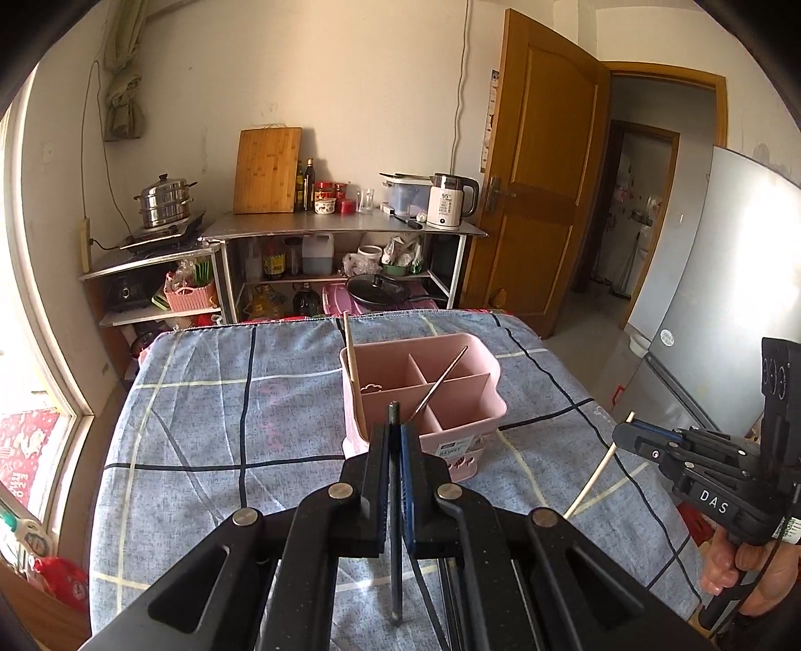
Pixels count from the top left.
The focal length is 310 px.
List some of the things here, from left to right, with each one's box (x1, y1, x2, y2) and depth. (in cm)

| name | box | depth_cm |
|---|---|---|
| pink basket | [164, 280, 218, 311] | 104.3 |
| wooden cutting board | [233, 127, 301, 214] | 118.2 |
| clear plastic container | [239, 237, 263, 283] | 133.1 |
| clear plastic container | [284, 236, 302, 276] | 141.1 |
| dark glass bottle | [293, 282, 323, 316] | 160.1 |
| clear plastic container | [302, 233, 334, 275] | 143.8 |
| dark glass bottle | [303, 158, 315, 212] | 128.4 |
| pink basket | [340, 333, 507, 481] | 33.4 |
| black frying pan | [346, 274, 432, 309] | 139.4 |
| clear plastic container | [383, 179, 432, 217] | 133.3 |
| white electric kettle | [427, 173, 480, 230] | 118.7 |

